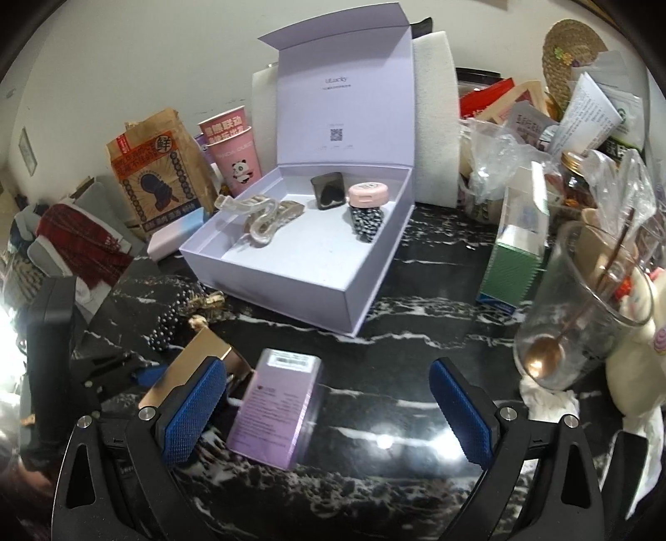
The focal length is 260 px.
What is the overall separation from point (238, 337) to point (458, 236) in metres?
0.27

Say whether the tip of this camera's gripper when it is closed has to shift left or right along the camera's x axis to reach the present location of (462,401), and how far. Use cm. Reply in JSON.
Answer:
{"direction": "right", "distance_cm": 4.8}

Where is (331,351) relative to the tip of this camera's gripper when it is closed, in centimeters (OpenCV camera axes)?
(0.2, 2.1, 8.2)

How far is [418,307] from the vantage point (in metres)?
0.22

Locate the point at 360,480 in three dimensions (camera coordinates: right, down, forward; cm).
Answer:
(2.2, 13.2, 13.5)

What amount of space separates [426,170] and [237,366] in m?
0.31

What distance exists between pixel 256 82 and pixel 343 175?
0.832 ft

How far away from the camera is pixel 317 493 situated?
13.2 centimetres

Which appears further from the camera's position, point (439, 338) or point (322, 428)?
point (439, 338)

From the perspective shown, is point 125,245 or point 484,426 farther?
point 125,245

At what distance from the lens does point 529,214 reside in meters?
0.17

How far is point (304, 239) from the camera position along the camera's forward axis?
0.32 metres

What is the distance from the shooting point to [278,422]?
16.0cm

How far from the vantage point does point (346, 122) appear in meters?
0.31

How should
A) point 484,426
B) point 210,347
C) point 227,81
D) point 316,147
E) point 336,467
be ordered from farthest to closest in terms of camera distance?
point 227,81 > point 316,147 > point 210,347 > point 336,467 > point 484,426

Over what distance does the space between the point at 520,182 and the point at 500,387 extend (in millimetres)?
199

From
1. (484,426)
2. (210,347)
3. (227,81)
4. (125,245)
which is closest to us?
(484,426)

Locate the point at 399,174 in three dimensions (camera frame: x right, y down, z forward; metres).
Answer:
(0.095, -0.146, 0.310)

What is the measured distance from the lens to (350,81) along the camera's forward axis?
27.6 centimetres

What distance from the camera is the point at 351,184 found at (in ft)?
1.17

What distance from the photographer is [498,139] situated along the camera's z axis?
0.621 feet

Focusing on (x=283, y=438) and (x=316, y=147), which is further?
(x=316, y=147)

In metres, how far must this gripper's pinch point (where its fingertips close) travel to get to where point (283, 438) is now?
0.08

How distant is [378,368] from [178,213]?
44.0 centimetres

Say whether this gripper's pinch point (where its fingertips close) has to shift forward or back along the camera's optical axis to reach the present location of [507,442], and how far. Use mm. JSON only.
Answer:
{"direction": "back", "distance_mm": 78}

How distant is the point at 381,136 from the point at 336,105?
83 mm

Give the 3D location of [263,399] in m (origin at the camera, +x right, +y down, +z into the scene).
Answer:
(-0.049, 0.086, 0.174)
